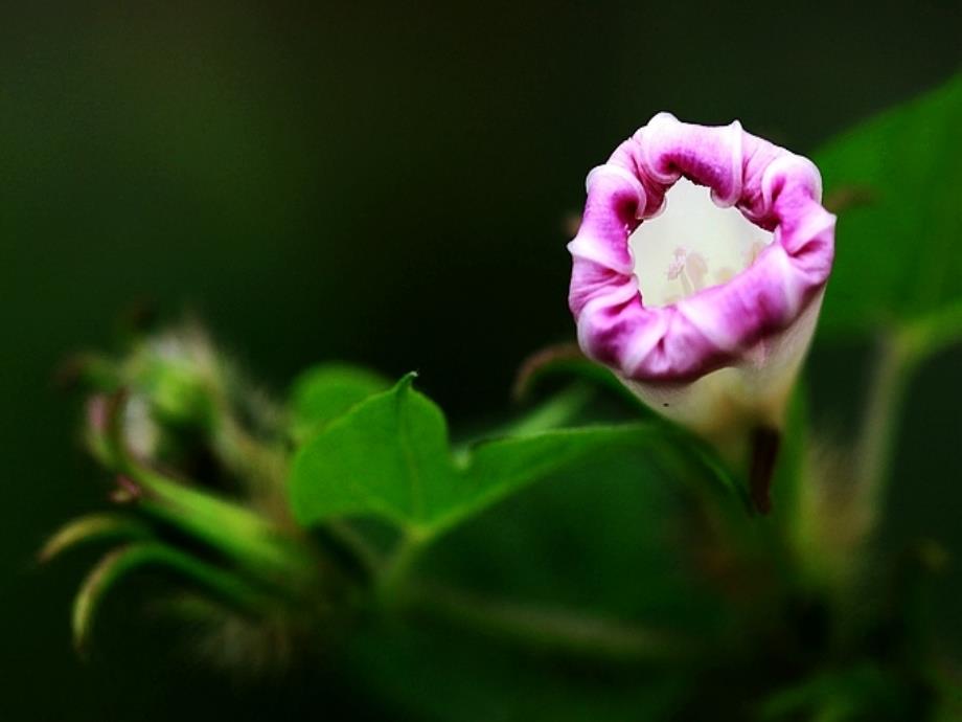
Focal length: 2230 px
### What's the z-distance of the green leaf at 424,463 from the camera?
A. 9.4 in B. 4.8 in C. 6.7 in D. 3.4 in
A

